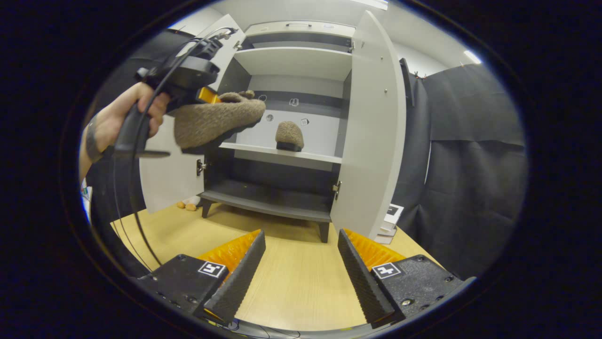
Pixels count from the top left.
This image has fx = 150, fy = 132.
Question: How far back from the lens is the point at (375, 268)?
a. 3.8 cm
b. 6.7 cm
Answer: b

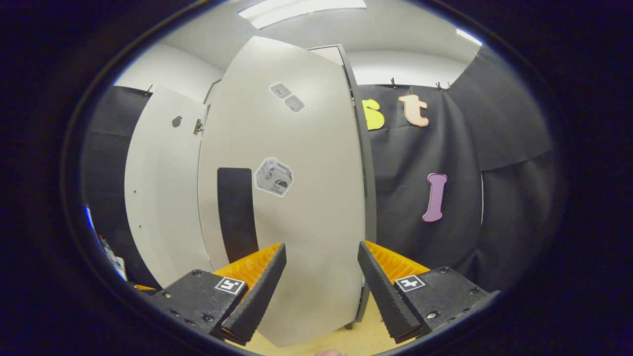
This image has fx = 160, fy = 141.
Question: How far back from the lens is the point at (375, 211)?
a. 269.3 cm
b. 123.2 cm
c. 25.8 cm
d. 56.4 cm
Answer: c

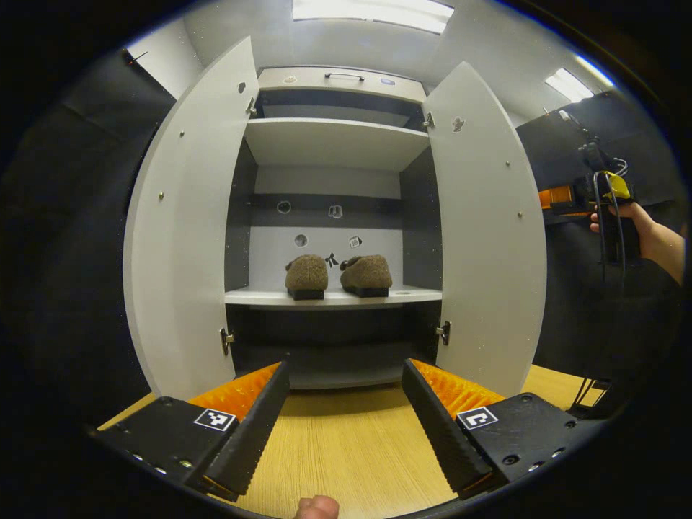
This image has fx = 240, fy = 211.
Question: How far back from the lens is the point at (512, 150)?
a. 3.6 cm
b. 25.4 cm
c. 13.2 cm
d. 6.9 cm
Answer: b

